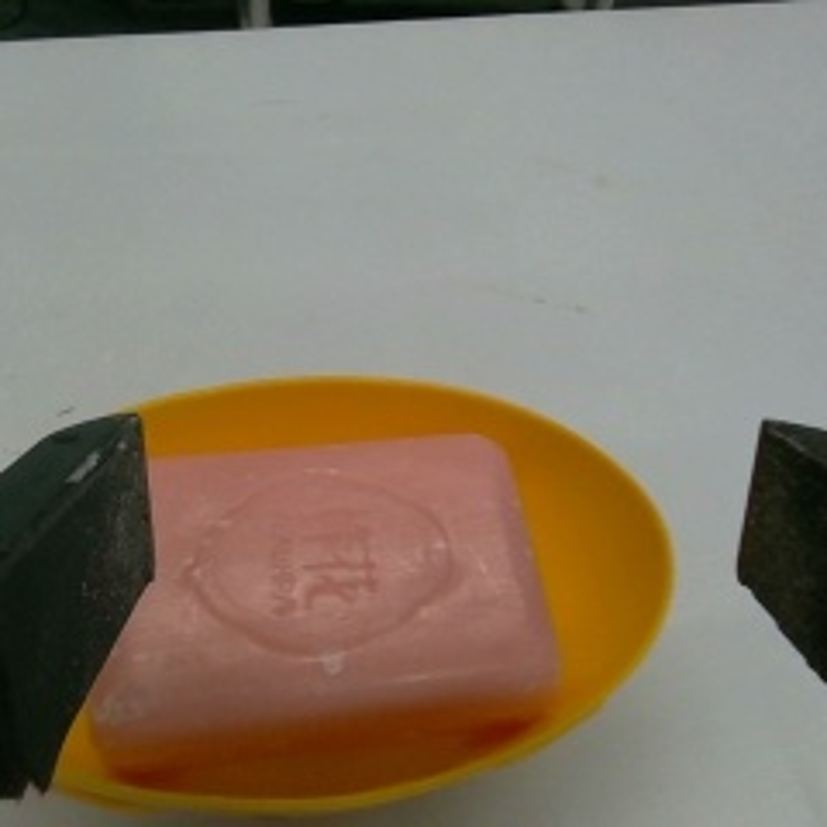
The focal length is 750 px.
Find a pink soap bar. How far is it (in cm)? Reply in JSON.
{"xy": [339, 625], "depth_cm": 12.1}
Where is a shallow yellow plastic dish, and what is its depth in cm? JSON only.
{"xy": [597, 532], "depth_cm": 14.7}
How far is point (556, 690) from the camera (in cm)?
12.4
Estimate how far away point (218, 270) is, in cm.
23.9
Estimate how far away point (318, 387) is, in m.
0.147
